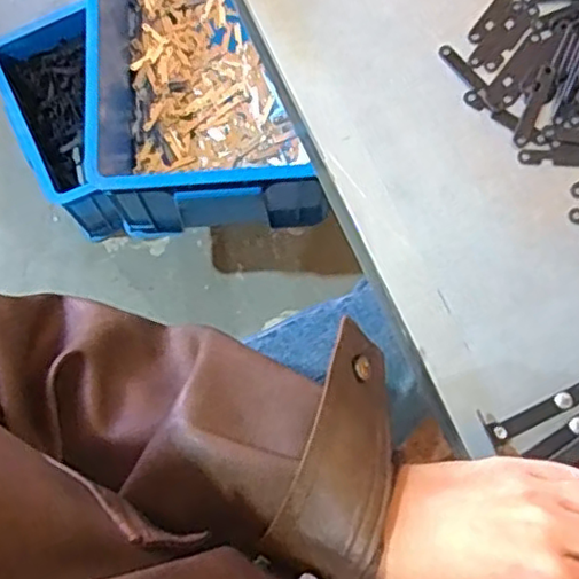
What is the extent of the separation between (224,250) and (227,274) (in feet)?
0.138

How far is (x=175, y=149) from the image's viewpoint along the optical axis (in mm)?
1041

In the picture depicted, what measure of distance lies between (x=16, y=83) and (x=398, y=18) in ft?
2.794

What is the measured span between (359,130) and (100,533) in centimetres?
26.1

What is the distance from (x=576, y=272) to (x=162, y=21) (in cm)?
88.5

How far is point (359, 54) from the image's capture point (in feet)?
1.402

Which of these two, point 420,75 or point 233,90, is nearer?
point 420,75

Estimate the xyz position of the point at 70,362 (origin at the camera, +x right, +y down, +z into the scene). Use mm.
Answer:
(-102, 34, 340)

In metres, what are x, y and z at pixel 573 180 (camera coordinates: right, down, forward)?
(0.157, -0.061, 0.409)

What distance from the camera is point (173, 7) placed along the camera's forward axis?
1109 mm

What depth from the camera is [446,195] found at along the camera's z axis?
0.407 metres

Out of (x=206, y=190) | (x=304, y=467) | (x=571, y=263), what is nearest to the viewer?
(x=304, y=467)

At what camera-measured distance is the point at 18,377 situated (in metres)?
0.333

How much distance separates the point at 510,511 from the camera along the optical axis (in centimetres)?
31.2

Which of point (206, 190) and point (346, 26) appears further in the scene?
point (206, 190)

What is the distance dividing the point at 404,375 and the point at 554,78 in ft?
0.859

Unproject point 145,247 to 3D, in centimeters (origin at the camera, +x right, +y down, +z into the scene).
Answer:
(-25.1, -7.5, 125.5)

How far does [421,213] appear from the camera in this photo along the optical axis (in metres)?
0.406

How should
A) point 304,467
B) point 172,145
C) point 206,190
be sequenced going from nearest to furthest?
point 304,467, point 206,190, point 172,145

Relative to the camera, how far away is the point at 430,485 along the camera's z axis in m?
0.329

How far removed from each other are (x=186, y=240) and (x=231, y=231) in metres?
0.079

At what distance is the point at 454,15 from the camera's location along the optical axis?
0.432m
